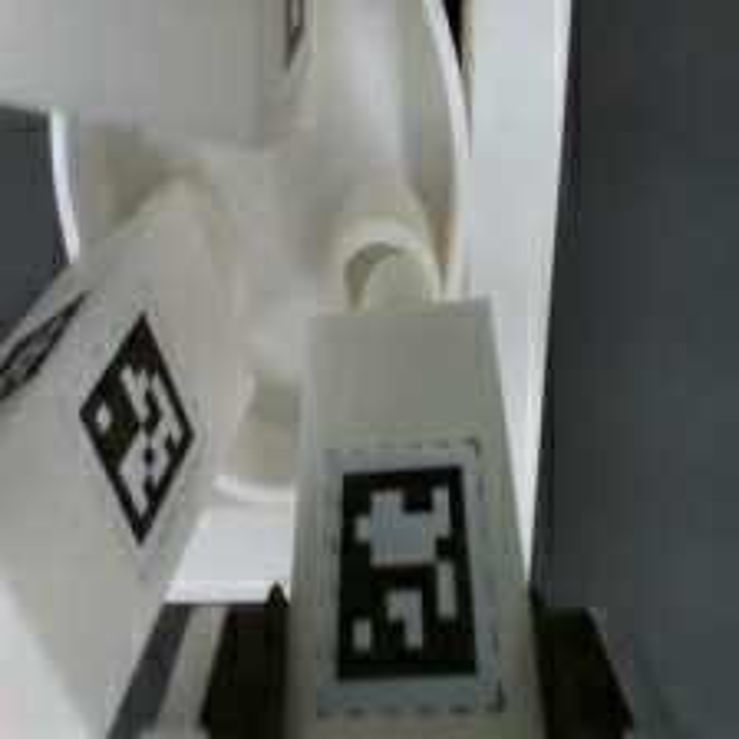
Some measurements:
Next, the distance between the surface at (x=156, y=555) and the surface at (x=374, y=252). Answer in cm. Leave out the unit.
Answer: 7.1
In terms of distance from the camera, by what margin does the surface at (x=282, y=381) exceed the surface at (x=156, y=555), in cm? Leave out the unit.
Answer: 5.6
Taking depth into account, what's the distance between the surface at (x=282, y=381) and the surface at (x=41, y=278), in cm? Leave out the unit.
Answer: 8.0
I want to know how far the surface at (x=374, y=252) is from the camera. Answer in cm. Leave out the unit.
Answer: 14.7
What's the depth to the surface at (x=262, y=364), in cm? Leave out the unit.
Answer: 16.5
